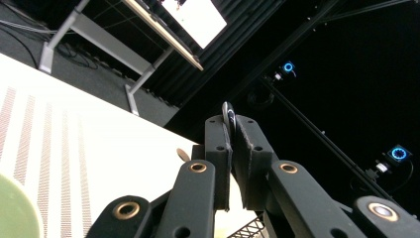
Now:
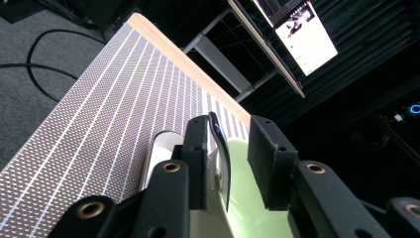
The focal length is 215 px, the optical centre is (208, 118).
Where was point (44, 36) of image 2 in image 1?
out of view
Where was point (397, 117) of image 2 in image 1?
[277, 76]
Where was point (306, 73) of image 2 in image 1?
[203, 47]
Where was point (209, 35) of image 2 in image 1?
[87, 12]
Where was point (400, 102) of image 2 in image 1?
[278, 63]
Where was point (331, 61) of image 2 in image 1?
[223, 33]
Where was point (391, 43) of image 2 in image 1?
[269, 12]
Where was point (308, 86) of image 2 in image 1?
[209, 59]
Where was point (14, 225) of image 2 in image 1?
out of view
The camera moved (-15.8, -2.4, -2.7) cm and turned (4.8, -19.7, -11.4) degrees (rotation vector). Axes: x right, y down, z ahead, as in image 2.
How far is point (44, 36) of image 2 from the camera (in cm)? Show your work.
Match in image 1: out of view, so can't triangulate
Depth by eye ~ 105.9 cm
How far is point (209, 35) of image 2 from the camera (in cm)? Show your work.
Match in image 1: (87, 12)
Lens distortion: small
Without the rotation = (87, 12) rotated by (-4.8, 19.7, 11.4) degrees = (191, 31)
Disparity in x = 191 - 209 = -18 px
Pixels from centre = 191 - 208 = -17 px
Depth = (focal length * move right - pixels from centre * move ahead) / disparity = (215 * (-15.8) - (-17) * (-2.7)) / (-18) = (-3397 - 45.9) / (-18) = -3442.9 / (-18) = 191.3 cm
